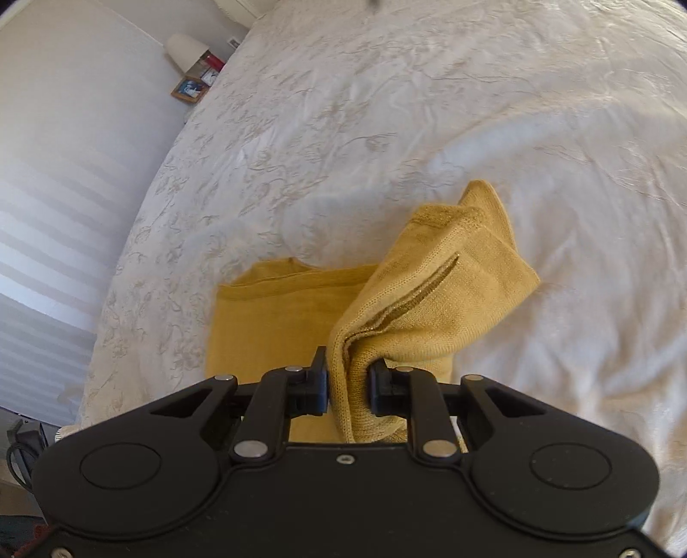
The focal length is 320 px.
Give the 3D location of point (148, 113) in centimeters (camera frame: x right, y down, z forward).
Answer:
(-108.0, -91.1, 126.7)

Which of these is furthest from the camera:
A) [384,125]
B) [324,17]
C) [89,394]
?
[324,17]

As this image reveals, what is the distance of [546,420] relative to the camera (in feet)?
0.19

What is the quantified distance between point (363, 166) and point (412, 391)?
0.29 m

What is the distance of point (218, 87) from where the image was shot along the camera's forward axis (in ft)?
2.83

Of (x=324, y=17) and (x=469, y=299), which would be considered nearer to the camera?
(x=469, y=299)

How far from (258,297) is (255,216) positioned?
0.435 ft

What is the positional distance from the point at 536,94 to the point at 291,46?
30.04 inches

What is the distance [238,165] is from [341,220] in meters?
0.32

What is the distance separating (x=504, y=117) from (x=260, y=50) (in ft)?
3.27

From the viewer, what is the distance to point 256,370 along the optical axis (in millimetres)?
318

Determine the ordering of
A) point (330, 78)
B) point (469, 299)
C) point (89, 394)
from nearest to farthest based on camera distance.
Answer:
point (469, 299) → point (330, 78) → point (89, 394)

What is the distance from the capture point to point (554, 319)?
0.595ft

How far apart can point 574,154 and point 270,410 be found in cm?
27.7

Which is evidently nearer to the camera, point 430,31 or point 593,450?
point 593,450

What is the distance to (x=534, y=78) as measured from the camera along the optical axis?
241 mm

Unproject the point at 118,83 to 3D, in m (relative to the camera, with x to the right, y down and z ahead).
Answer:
(-1.217, -1.058, 1.078)

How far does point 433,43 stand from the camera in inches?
14.19

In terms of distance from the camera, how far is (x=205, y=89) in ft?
4.49

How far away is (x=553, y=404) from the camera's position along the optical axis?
0.529ft

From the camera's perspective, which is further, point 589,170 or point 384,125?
point 384,125

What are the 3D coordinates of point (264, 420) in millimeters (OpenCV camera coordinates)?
(-20, 32, 67)

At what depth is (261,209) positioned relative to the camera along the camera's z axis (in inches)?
16.63
